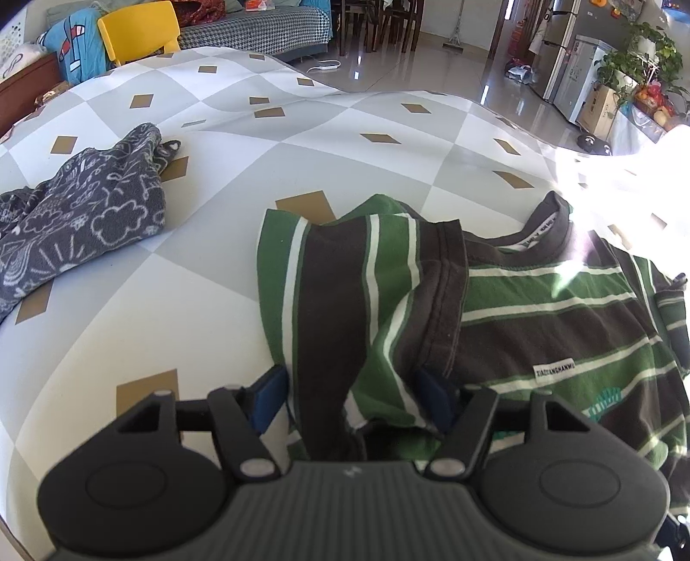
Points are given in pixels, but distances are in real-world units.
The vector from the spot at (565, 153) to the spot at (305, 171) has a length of 63.4 centimetres.
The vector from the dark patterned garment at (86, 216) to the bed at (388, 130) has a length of 38.4 centimetres.
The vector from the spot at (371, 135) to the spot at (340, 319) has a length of 30.0 centimetres.
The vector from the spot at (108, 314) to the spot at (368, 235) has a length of 19.0 centimetres.
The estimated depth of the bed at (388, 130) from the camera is 40.7 centimetres.
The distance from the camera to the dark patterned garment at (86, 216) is 17.3 centimetres.
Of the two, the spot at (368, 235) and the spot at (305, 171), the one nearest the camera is the spot at (368, 235).
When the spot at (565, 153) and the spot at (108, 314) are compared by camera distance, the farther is the spot at (565, 153).
